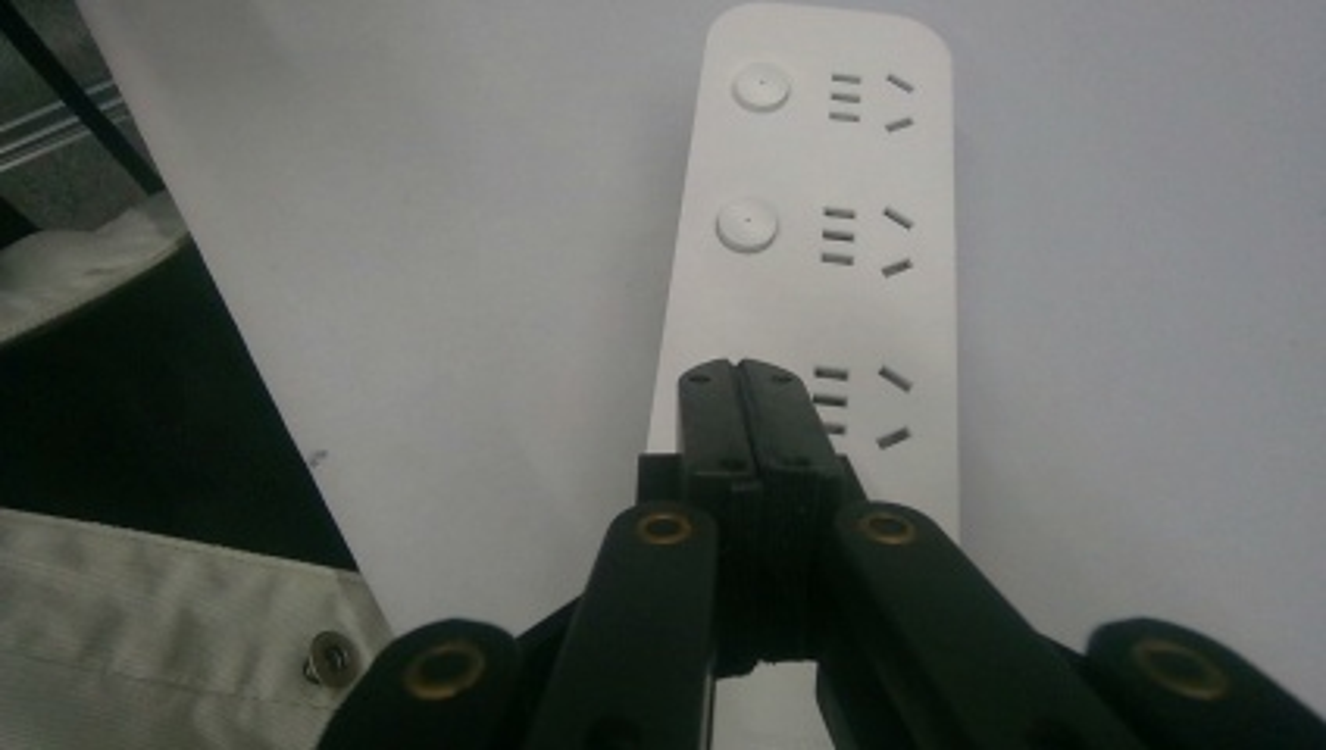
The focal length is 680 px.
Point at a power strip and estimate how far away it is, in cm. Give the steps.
Position in the image: (811, 267)
Endpoints: (680, 241), (952, 280)
Apparent size = sqrt((952 - 680)^2 + (280 - 241)^2) = 275 px
Actual size ≈ 6.6 cm
Depth = focal length * actual size / apparent size = 680 * 6.6 / 275 = 16.3 cm
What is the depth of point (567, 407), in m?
0.184
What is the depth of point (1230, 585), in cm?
16.9
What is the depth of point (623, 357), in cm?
18.9
